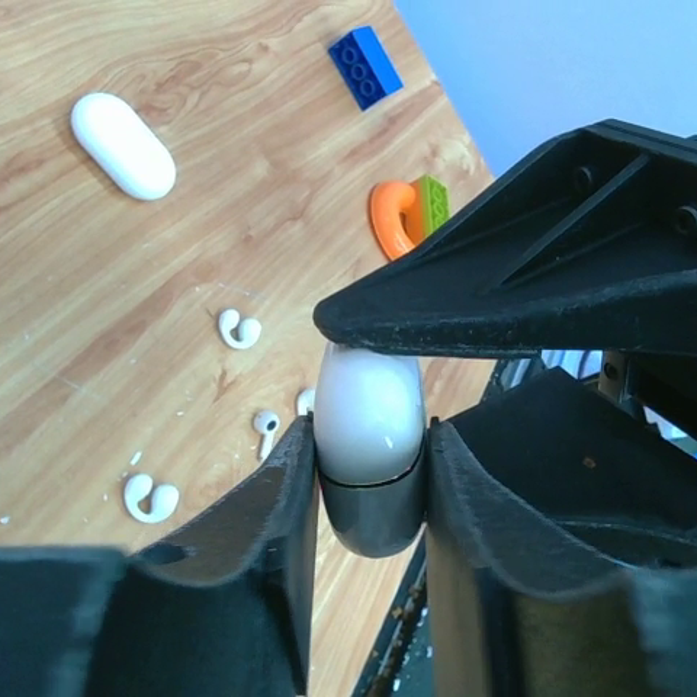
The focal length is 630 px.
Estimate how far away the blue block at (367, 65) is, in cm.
58.9
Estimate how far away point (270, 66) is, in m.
0.511
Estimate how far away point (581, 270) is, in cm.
12.6
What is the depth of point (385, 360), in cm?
12.8
